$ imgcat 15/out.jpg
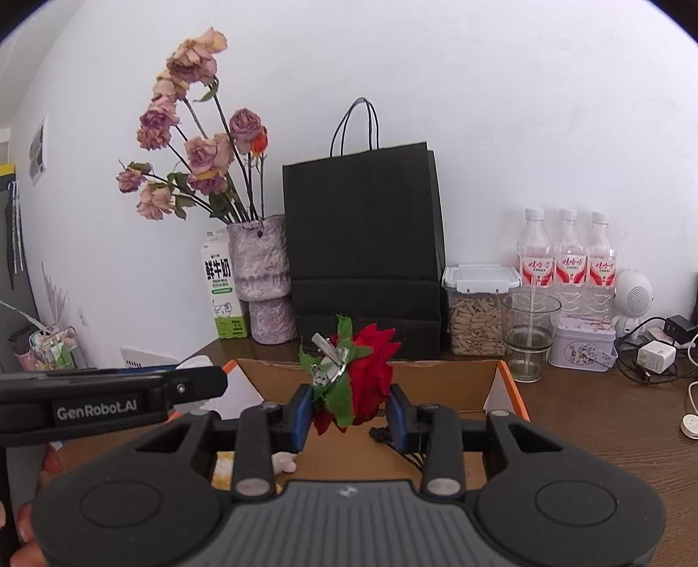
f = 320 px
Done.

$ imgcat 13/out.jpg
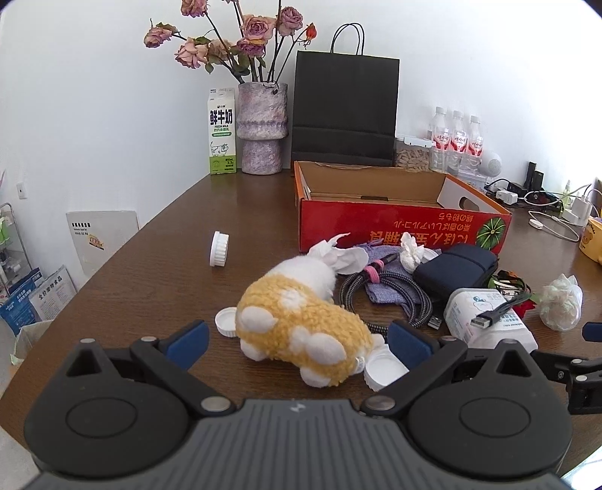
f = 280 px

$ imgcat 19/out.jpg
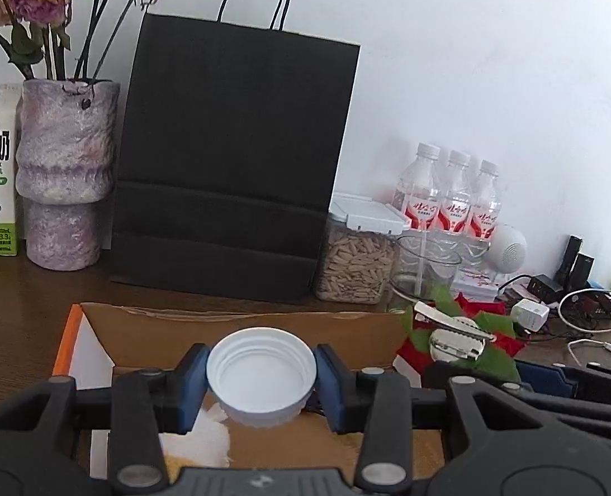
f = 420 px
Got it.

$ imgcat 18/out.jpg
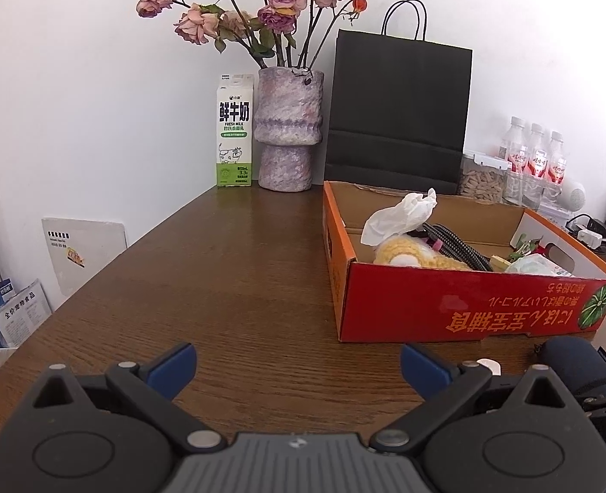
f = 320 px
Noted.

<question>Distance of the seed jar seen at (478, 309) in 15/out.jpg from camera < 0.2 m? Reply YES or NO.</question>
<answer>NO</answer>
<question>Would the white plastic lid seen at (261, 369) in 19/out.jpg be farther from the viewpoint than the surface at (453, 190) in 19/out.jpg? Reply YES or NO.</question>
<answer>NO</answer>
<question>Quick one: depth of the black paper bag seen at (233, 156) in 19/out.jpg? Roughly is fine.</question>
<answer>I'd estimate 0.46 m.</answer>
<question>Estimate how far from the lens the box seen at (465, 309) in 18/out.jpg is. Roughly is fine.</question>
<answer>That's 0.22 m.</answer>
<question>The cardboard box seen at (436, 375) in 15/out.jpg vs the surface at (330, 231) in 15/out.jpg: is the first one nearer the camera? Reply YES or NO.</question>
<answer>YES</answer>
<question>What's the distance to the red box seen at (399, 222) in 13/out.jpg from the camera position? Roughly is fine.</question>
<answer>Roughly 0.33 m from the viewpoint.</answer>
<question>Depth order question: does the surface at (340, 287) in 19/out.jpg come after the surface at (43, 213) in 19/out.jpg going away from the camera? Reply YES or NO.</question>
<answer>YES</answer>
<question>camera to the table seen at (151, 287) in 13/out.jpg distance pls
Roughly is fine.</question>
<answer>The depth is 0.28 m.</answer>
